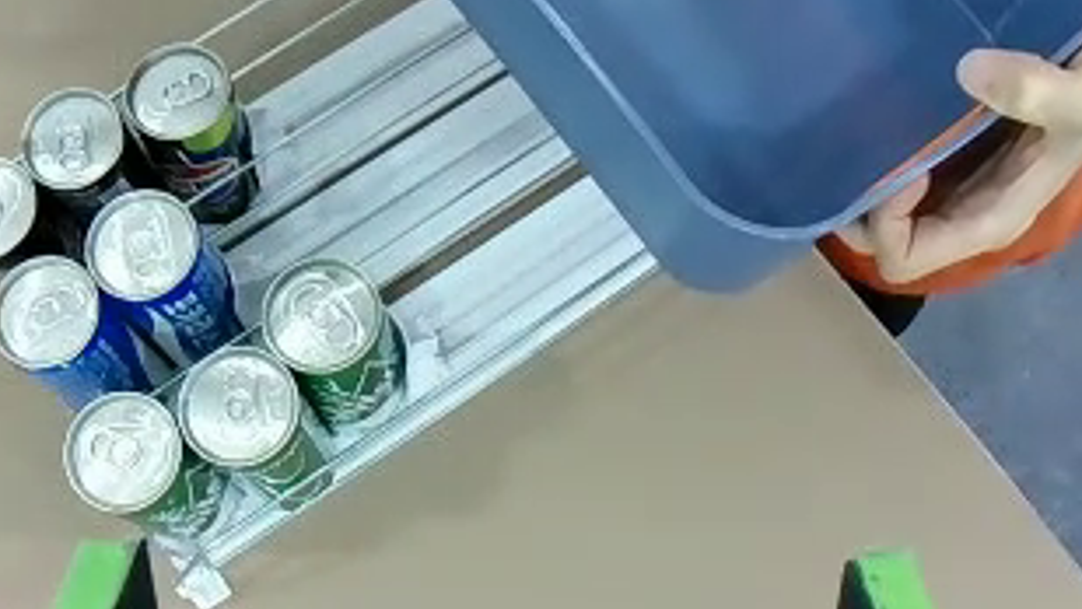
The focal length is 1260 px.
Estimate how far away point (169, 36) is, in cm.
74.4
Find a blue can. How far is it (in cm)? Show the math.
Position in the image: (152, 264)
Edge pixels: (123, 307), (210, 242)
Apparent size = √((210 - 123)² + (307 - 242)²) = 109 px
Actual size ≈ 4.8 cm
Depth = focal length × actual size / apparent size = 1260 × 4.8 / 109 = 55.5 cm
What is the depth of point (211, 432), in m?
0.515
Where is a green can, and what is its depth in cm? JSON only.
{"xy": [131, 460], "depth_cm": 51.0}
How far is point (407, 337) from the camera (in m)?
0.667
